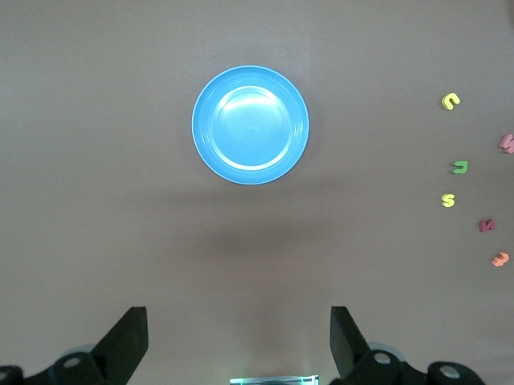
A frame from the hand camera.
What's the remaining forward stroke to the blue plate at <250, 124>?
Approximately 392 mm
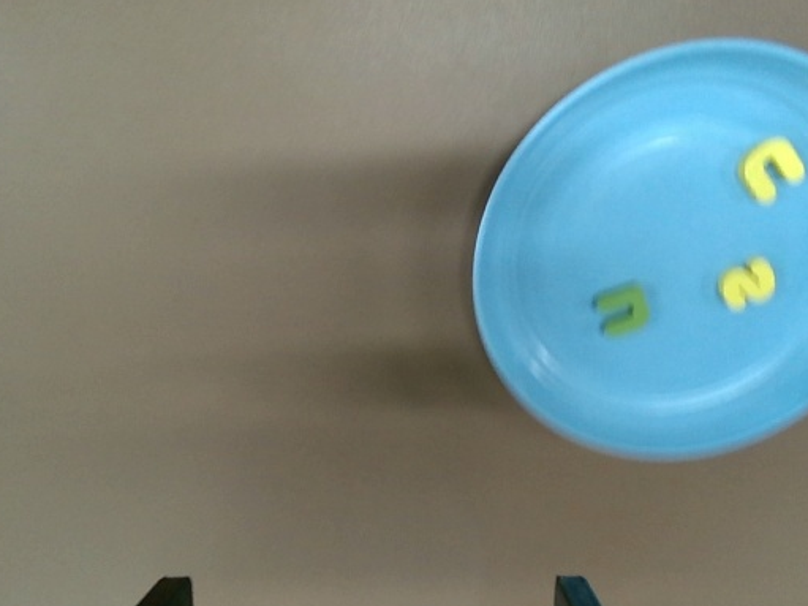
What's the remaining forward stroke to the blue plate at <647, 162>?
Approximately 132 mm
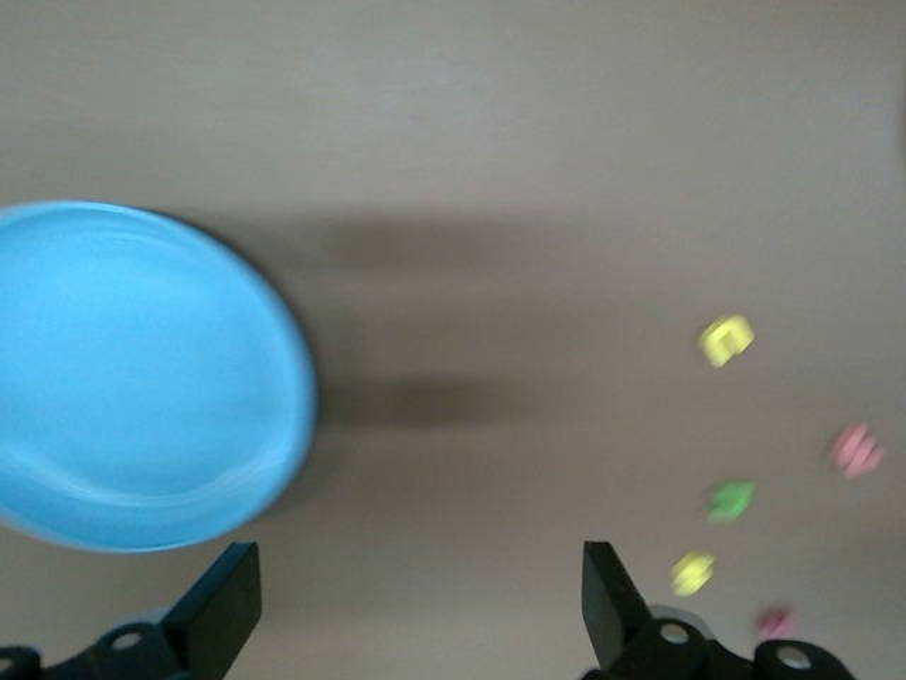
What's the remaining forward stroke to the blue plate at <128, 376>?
Approximately 146 mm
